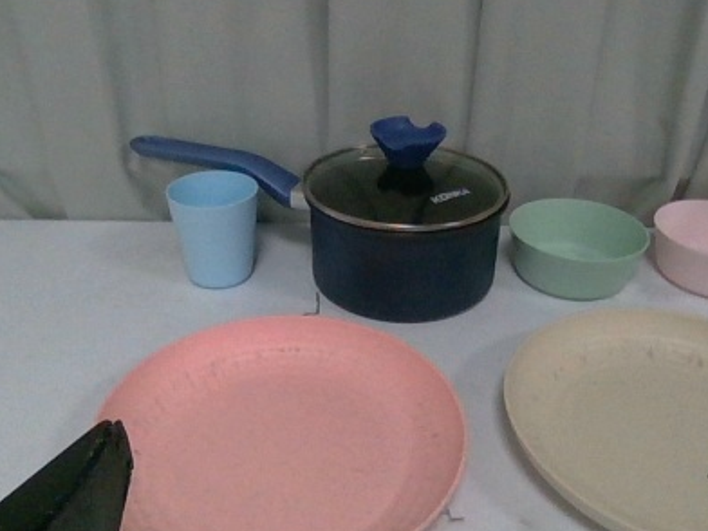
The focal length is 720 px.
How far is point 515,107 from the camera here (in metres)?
0.639

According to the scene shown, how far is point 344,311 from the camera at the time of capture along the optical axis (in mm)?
596

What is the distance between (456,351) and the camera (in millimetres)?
551

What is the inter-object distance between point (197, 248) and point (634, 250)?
371 mm

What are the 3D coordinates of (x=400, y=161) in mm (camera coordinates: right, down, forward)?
(36, -82, 576)

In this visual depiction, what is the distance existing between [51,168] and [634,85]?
1.777 ft

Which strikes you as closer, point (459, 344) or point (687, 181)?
point (459, 344)

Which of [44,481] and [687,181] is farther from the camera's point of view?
[687,181]

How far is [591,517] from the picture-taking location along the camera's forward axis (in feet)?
1.282

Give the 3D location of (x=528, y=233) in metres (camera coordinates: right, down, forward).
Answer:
(0.162, -0.029, 0.673)

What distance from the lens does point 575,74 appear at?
0.622 meters

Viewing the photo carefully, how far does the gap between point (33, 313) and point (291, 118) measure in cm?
27.7

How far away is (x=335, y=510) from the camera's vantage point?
408 millimetres

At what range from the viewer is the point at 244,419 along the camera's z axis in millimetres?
477

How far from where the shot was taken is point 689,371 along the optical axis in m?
0.520

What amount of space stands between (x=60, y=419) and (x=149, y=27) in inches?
13.02

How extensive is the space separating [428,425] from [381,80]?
31.3cm

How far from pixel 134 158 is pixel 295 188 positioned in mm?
170

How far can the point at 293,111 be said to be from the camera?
64.5 cm

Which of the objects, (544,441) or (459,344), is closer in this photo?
(544,441)

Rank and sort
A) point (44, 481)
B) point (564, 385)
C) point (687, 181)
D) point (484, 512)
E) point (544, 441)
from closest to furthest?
point (44, 481)
point (484, 512)
point (544, 441)
point (564, 385)
point (687, 181)

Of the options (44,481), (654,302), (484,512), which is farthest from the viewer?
(654,302)

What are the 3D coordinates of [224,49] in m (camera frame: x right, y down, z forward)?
(-0.110, -0.183, 0.613)
